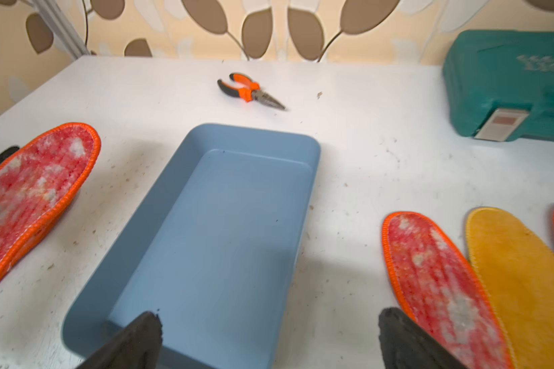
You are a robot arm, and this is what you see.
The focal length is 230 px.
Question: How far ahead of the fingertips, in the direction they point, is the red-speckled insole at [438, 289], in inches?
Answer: 3.5 in.

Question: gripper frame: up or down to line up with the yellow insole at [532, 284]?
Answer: Down.

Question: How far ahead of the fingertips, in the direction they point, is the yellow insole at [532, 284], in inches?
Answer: 3.5 in.

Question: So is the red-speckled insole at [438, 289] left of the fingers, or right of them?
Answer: Right.

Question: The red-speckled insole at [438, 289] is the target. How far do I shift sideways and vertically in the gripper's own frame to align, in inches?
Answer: 6.2 in to the right; 3.0 in down.

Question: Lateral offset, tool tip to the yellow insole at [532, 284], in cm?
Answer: 23.9 cm to the right.

